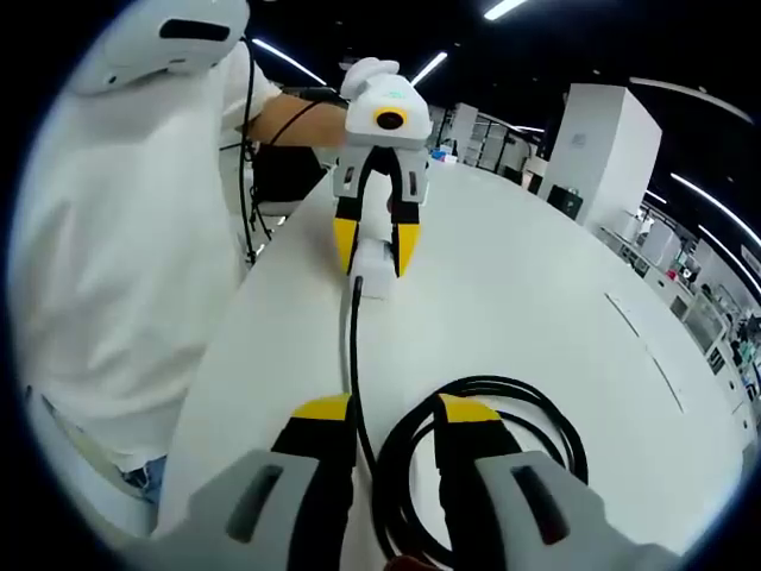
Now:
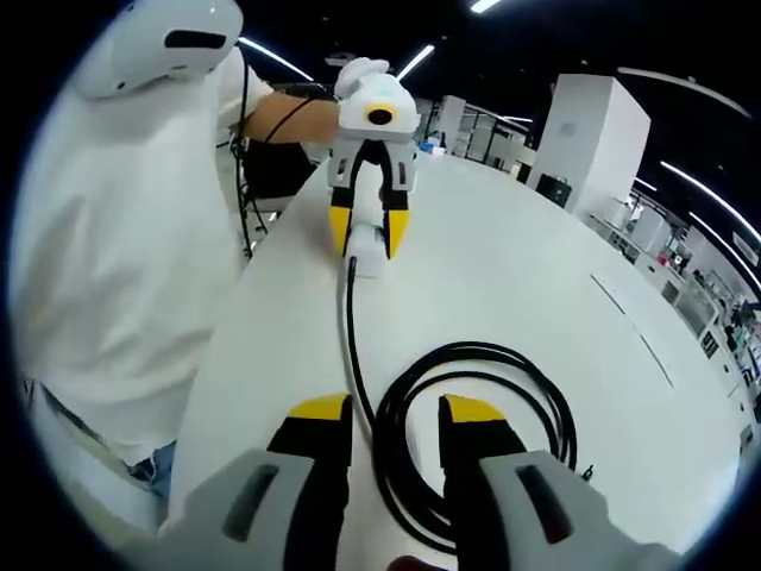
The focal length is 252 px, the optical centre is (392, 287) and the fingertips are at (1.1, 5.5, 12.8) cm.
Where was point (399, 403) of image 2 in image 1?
[403, 446]
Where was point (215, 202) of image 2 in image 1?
[216, 206]
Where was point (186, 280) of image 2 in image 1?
[179, 291]
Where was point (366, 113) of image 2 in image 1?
[375, 117]
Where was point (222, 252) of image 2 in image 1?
[221, 260]
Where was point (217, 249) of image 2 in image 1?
[215, 255]
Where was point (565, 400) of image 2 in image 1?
[578, 435]
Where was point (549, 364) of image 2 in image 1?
[560, 391]
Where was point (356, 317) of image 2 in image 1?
[359, 341]
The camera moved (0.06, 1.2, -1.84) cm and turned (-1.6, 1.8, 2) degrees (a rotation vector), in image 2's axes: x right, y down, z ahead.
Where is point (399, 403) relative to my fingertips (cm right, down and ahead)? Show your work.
In image 1: (403, 446)
Lens distortion: too large to triangulate
Depth by eye ≈ 14.1 cm
Right of the camera ≈ 0.4 cm
Down from the camera ≈ 7.0 cm
From the fingertips = (right, down, depth) − fingertips = (0.4, 7.0, 14.1) − (1.1, 5.5, 12.8) = (-0.7, 1.5, 1.3) cm
Is that point where the fingertips would close? maybe
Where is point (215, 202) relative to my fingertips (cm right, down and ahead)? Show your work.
In image 1: (216, 206)
Lens distortion: too large to triangulate
Depth by eye ≈ 20.8 cm
Right of the camera ≈ -18.9 cm
Down from the camera ≈ -9.1 cm
From the fingertips = (right, down, depth) − fingertips = (-18.9, -9.1, 20.8) − (1.1, 5.5, 12.8) = (-20.0, -14.6, 8.0) cm
Is that point where the fingertips would close? no
